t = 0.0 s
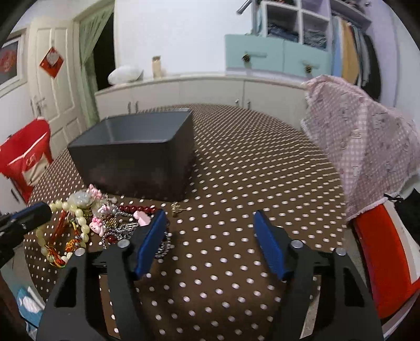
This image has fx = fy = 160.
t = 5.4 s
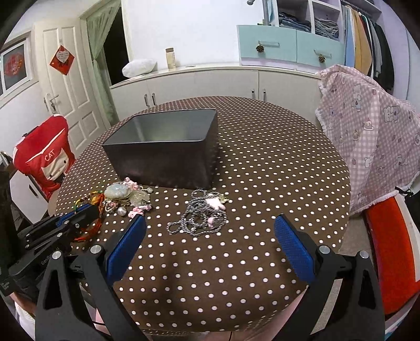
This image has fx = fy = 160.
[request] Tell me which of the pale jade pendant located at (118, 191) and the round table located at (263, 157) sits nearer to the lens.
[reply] pale jade pendant
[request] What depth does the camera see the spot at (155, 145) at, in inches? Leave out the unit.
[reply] 6.4
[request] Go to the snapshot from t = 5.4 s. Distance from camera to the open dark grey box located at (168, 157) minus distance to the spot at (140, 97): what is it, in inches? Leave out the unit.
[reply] -34.4
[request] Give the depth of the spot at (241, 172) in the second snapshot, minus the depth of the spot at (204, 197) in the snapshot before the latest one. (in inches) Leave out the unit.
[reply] 1.8
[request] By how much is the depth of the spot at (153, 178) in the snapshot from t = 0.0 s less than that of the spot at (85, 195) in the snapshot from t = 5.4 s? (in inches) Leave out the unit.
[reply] 2.2
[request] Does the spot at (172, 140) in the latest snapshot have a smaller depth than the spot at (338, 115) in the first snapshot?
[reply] Yes
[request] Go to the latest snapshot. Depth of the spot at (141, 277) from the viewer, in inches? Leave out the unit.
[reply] 4.6
